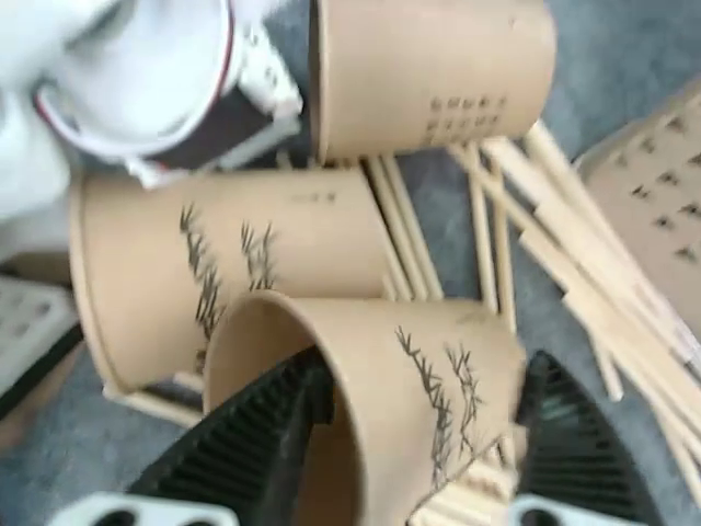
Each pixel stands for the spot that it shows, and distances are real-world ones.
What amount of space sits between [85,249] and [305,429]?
0.240 feet

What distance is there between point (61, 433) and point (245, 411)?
122 millimetres

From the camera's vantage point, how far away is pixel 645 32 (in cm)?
27.6

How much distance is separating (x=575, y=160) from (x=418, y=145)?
0.329ft

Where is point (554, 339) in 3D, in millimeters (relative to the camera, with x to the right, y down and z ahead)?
(86, 34, 222)

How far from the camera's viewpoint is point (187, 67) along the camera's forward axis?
4.04 inches

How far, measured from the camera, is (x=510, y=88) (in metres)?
0.179

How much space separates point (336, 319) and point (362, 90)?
0.084 meters

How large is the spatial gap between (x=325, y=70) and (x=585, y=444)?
0.127m

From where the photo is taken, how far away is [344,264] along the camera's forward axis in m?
0.156

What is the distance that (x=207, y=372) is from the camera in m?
0.142

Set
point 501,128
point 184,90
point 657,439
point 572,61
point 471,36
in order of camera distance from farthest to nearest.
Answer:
point 572,61
point 657,439
point 501,128
point 471,36
point 184,90

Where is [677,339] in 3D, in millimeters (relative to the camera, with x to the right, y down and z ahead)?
(143, 34, 226)

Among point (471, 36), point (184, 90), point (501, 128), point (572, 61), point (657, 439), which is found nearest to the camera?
point (184, 90)

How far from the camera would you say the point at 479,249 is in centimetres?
22.2

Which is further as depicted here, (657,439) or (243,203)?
(657,439)

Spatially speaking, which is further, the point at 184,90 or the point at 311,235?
the point at 311,235

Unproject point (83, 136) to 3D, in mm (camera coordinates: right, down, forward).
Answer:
(-60, -27, 107)

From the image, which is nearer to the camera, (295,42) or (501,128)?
(501,128)

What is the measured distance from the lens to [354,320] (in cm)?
12.3

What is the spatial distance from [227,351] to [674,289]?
0.194 metres

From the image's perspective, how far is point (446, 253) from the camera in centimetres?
22.3

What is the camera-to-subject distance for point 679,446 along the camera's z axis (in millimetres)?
217
